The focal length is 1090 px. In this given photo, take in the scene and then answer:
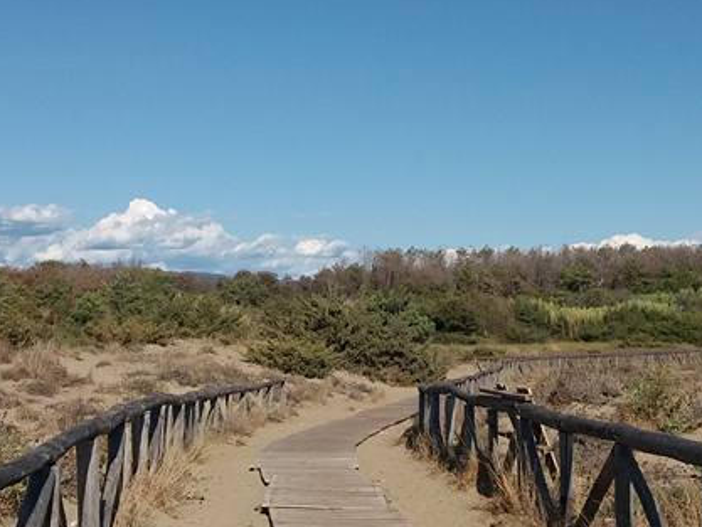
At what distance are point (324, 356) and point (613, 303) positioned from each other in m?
31.8

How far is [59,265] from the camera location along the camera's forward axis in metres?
65.8

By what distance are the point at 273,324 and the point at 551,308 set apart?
23645mm

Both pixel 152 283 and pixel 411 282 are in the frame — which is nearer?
pixel 152 283

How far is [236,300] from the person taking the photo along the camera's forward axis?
186ft

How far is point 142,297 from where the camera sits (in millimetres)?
38227

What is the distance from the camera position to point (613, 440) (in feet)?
26.3

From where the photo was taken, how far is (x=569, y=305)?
204 ft

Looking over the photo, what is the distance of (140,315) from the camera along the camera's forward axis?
35.0 metres

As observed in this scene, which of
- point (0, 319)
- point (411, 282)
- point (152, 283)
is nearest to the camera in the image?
point (0, 319)

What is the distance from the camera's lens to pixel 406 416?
950 inches

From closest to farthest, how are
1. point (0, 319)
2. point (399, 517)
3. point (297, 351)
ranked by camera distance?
point (399, 517), point (0, 319), point (297, 351)

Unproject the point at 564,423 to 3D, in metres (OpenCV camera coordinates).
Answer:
(1.88, 1.41, 9.45)

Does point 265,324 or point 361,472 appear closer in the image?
point 361,472

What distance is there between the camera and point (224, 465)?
1619cm

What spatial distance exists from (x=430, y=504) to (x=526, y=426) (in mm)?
2471

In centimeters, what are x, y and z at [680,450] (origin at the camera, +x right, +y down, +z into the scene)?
(215, 122, 694)

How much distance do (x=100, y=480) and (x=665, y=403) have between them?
34.1 ft

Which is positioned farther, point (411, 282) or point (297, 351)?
point (411, 282)

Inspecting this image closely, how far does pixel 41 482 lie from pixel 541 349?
1668 inches

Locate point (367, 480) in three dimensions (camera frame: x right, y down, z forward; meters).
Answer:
(0.22, 2.77, 13.72)

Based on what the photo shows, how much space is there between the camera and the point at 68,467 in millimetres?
12205

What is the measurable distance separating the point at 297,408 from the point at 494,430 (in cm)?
1413
